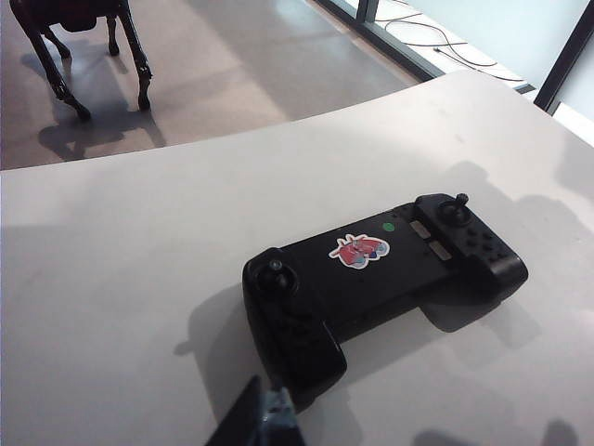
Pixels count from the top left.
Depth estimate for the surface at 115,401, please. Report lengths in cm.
Somewhere near 28.1 cm.
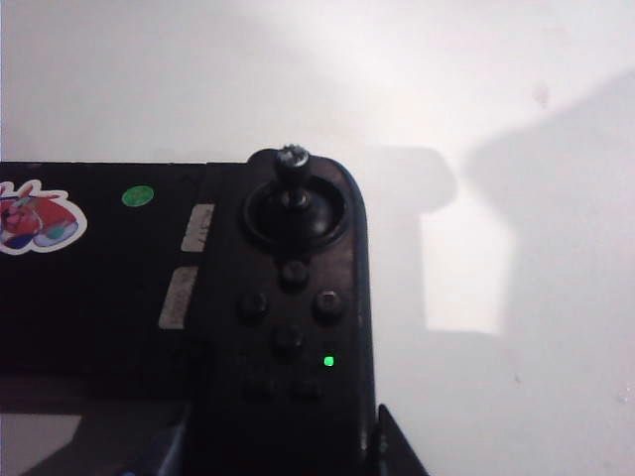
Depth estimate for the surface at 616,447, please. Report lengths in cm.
Somewhere near 13.1 cm.
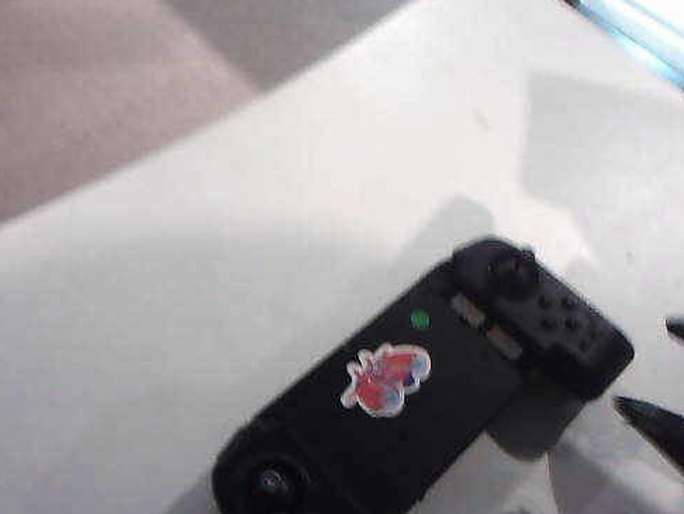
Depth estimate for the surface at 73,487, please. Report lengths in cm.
Somewhere near 30.4 cm.
